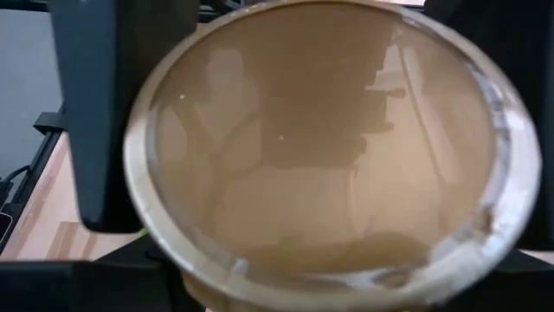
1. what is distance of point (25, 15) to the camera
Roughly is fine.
22 in
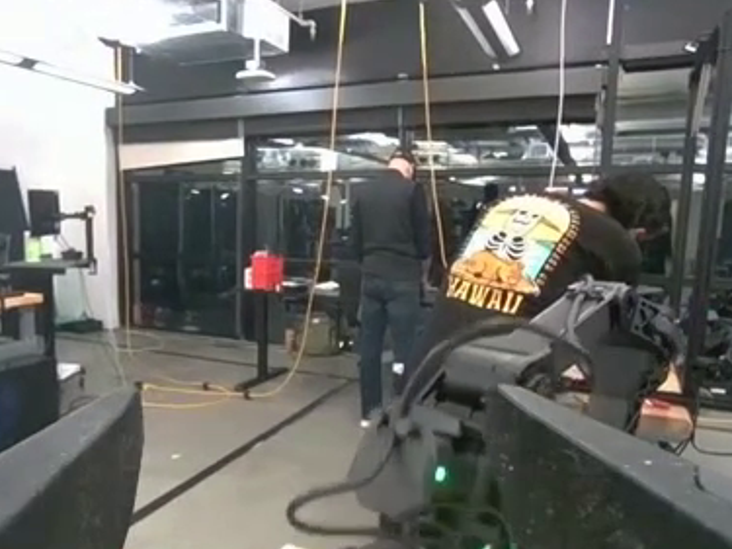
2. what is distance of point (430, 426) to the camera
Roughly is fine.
16 in
